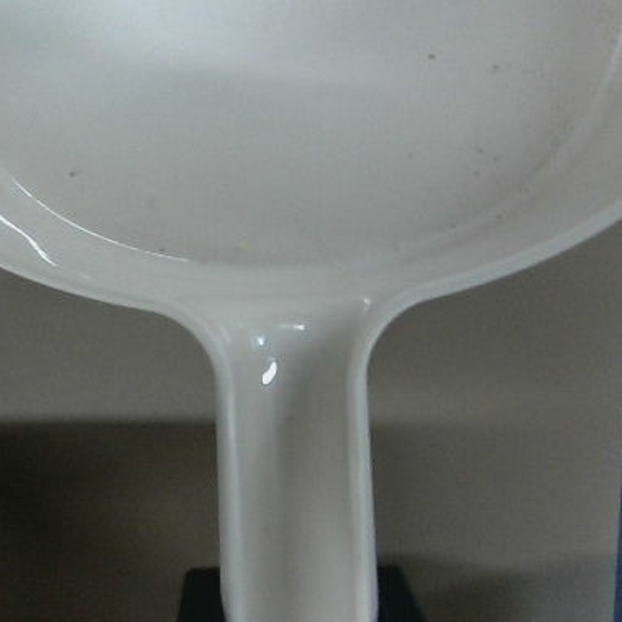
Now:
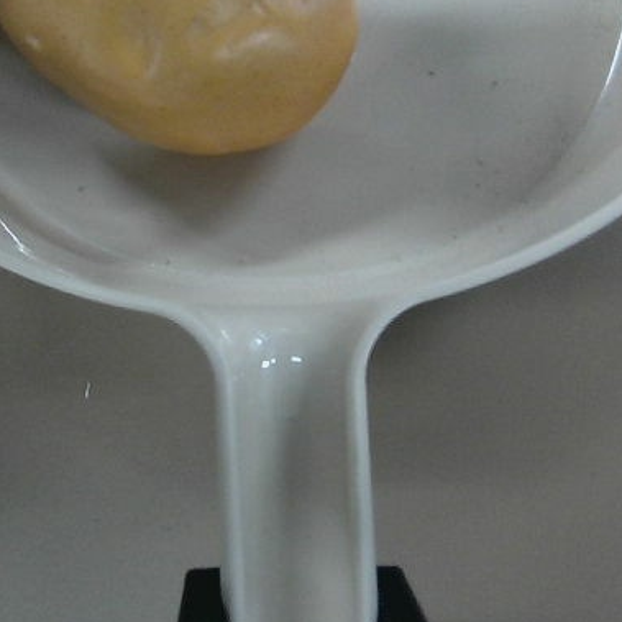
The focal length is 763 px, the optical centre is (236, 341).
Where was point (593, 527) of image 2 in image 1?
[554, 326]
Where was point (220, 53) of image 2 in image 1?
out of view
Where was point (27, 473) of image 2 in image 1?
hidden
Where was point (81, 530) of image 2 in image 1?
[60, 317]
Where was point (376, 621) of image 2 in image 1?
on the gripper
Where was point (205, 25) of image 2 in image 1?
out of view
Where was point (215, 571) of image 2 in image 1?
on the gripper
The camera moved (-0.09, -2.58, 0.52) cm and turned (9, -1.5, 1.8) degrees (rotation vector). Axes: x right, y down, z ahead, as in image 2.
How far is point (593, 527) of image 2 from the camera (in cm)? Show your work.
In image 1: (554, 326)
Lens distortion: small
Without the rotation = (554, 326) rotated by (-9, 1.5, -1.8) degrees = (582, 436)
Disparity in y = 436 - 527 = -91 px
Pixels from centre = 436 - 341 = 95 px
Depth = (focal length * move down - pixels from centre * move ahead) / disparity = (763 * (-2.58) - 95 * 0.52) / (-91) = (-1968.54 - 49.4) / (-91) = -2017.94 / (-91) = 22.2 cm
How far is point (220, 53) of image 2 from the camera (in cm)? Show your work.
In image 1: out of view, so can't triangulate
Estimated depth: about 19.1 cm
